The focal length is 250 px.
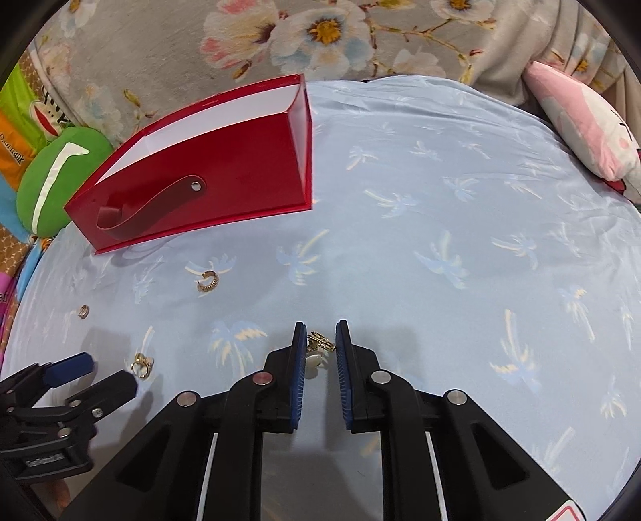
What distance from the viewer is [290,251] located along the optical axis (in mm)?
191

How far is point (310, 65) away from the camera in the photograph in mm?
405

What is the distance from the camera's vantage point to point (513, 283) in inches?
5.67

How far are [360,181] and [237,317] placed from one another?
0.174 metres

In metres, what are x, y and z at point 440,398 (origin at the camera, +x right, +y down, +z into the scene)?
(0.040, 0.044, 0.069)

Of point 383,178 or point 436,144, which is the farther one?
point 436,144

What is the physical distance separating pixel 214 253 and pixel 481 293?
215 millimetres

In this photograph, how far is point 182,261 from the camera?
0.205 m

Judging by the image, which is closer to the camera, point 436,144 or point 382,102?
point 436,144

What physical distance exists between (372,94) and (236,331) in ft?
1.451

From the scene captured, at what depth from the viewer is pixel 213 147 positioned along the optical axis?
0.167m

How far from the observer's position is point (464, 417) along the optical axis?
56mm

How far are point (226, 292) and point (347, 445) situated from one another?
0.435 ft

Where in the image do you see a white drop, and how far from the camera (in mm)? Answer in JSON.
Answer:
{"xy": [317, 349], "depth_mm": 138}

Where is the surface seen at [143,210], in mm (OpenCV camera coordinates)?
(-163, -54, 180)

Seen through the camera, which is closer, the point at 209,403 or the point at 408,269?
the point at 209,403

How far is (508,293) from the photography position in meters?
0.140

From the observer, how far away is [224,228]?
224 millimetres
